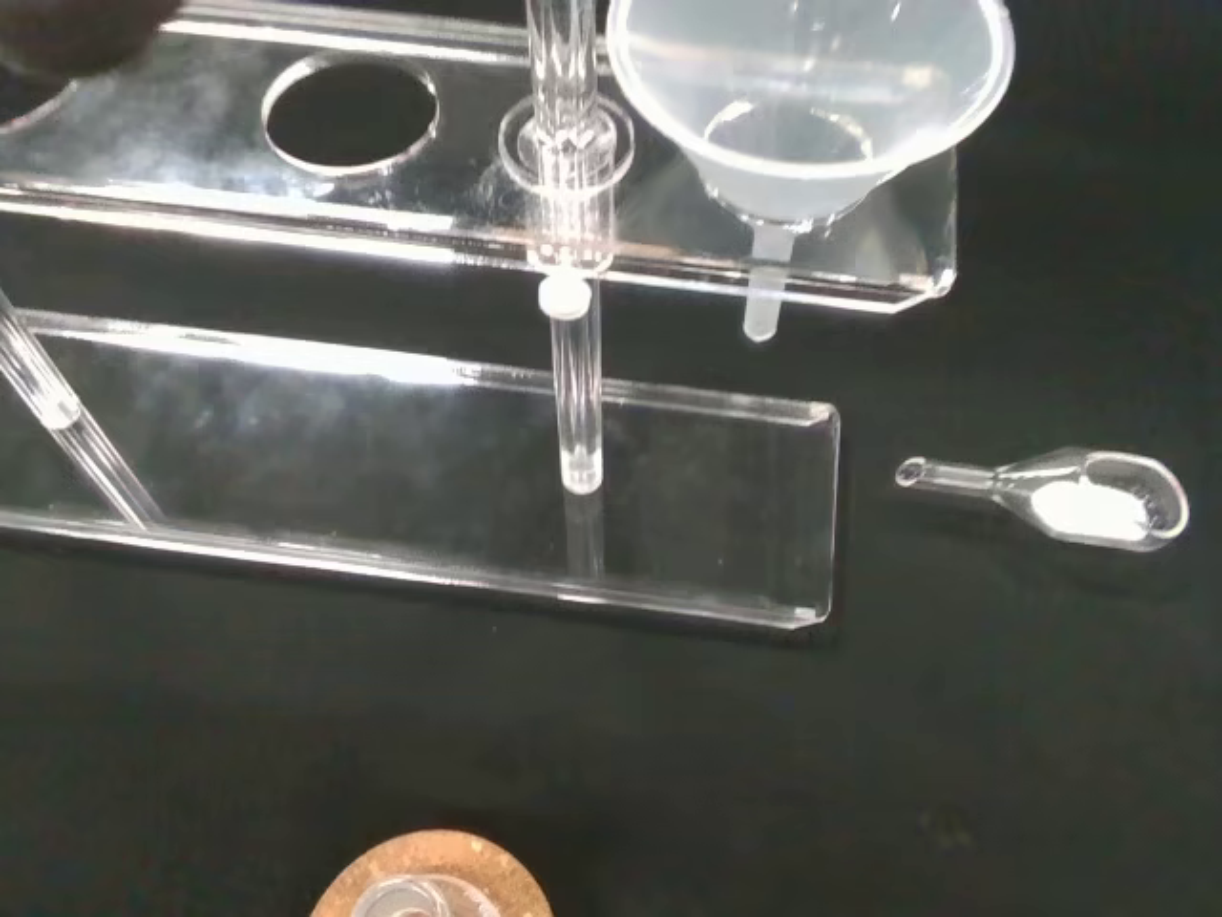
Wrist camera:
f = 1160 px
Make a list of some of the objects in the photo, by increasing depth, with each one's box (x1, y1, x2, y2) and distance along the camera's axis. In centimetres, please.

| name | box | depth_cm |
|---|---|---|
| clear glass tube | [527, 0, 598, 136] | 27.4 |
| clear plastic funnel | [607, 0, 1014, 227] | 28.4 |
| clear acrylic rack | [0, 0, 957, 630] | 30.4 |
| clear glass tube | [538, 273, 603, 495] | 31.7 |
| glass weighing scoop | [895, 447, 1190, 552] | 44.9 |
| clear glass tube | [0, 292, 160, 527] | 47.2 |

